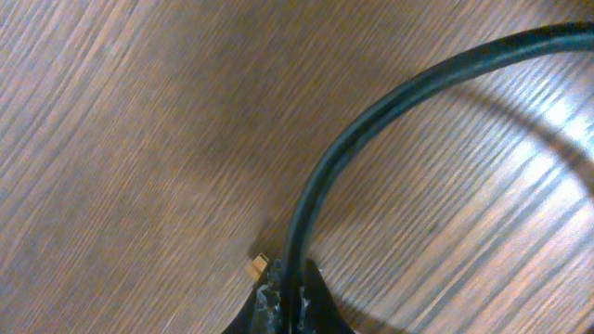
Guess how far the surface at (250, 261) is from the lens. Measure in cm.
11.4 centimeters

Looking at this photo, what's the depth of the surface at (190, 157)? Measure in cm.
11.6 centimeters

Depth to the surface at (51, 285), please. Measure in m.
0.126 meters

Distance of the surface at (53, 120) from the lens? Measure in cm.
12.3 centimeters

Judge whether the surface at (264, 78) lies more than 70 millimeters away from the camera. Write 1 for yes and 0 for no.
1

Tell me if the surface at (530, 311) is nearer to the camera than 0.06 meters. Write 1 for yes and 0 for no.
0

